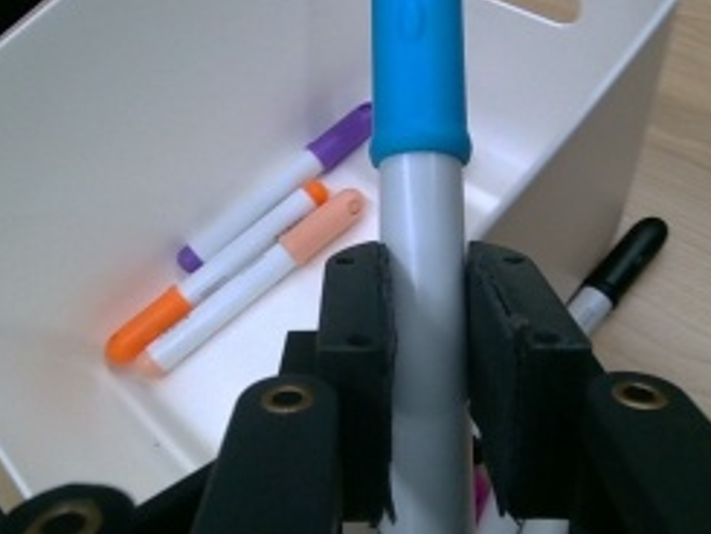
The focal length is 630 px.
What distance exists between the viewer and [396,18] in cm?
10.6

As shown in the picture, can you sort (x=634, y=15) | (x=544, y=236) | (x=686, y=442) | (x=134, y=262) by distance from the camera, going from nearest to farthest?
(x=686, y=442) < (x=544, y=236) < (x=634, y=15) < (x=134, y=262)

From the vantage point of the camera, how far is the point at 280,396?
0.232 ft

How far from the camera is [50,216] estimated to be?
0.26 m

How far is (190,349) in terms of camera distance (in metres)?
0.30

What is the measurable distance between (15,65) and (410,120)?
0.19 m

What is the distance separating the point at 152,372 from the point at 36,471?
0.267 feet

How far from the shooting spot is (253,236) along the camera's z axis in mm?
311

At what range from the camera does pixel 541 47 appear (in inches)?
9.95

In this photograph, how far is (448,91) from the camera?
102 mm

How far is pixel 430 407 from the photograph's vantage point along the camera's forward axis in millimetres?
92

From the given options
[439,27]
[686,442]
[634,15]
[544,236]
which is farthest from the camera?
[634,15]

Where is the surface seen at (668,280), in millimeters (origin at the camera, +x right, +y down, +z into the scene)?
(137, 6, 272)

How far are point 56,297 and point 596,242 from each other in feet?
0.76

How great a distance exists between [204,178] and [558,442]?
263 mm

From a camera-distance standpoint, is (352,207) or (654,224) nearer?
(654,224)

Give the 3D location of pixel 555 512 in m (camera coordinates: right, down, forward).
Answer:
(0.024, 0.030, 0.077)

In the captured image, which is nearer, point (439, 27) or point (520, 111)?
point (439, 27)

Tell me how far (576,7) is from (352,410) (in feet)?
1.18

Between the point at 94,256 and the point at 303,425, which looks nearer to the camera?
the point at 303,425

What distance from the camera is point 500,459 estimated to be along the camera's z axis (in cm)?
7.8

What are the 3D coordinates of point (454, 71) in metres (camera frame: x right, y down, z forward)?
(0.017, -0.033, 0.105)

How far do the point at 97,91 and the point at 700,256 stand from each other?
0.867 feet
